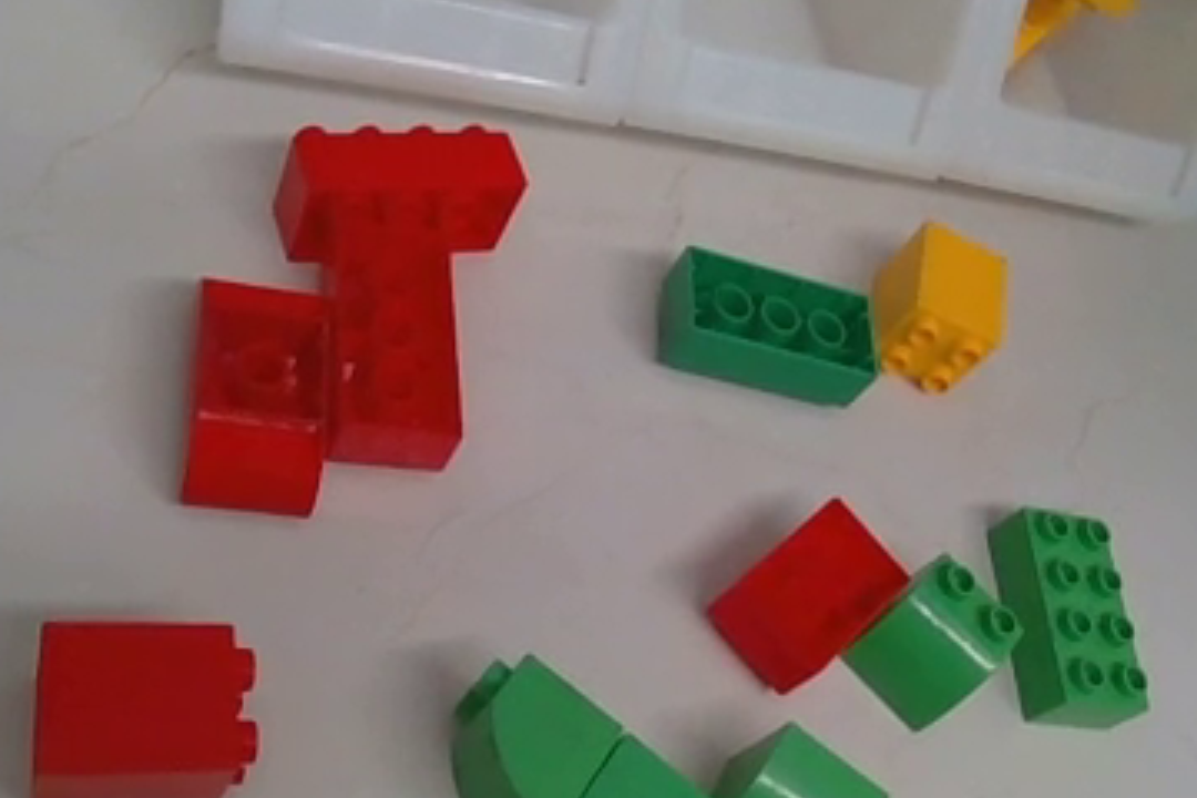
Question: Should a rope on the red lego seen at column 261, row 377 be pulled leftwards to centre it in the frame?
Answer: no

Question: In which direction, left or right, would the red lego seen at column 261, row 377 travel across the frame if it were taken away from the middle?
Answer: left

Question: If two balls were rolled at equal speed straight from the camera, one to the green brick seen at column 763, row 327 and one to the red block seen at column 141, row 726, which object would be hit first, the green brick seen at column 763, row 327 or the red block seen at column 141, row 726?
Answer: the red block

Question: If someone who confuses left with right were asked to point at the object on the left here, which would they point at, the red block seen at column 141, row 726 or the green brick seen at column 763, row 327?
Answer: the green brick

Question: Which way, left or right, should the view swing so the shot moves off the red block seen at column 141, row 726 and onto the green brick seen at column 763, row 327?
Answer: right

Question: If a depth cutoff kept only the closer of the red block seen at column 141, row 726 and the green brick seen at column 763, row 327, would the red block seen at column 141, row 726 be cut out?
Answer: no

